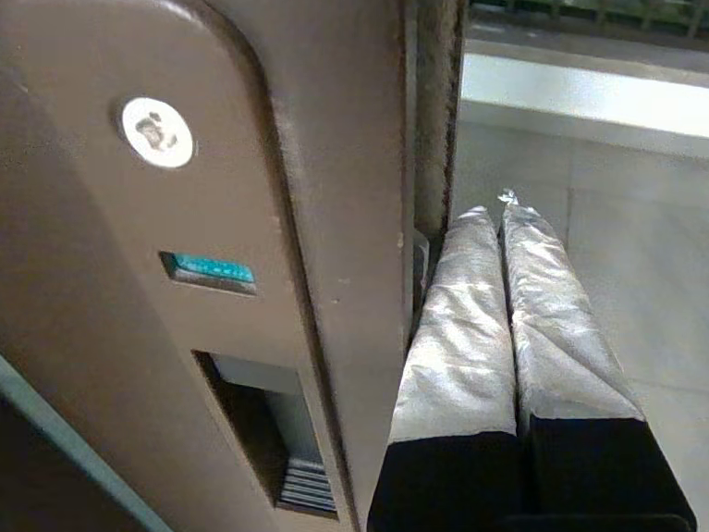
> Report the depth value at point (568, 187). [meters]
1.56 m
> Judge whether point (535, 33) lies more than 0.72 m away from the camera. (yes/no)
yes
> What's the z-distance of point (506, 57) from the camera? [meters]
1.54 m
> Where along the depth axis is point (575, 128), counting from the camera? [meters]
1.65 m
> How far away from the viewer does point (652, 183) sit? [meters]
1.56 m
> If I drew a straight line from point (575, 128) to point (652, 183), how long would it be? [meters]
0.27 m
